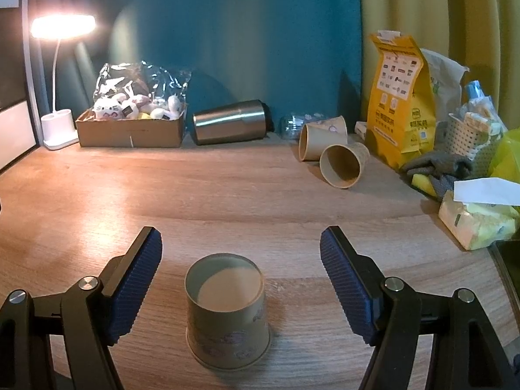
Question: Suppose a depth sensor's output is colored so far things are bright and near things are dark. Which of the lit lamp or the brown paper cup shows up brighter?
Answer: the lit lamp

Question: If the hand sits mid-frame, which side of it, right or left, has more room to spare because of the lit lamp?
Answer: right

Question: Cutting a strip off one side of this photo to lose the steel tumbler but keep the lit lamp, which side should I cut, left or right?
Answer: right

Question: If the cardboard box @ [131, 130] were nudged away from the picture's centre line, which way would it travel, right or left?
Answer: left

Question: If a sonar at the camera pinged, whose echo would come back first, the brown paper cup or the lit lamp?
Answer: the brown paper cup

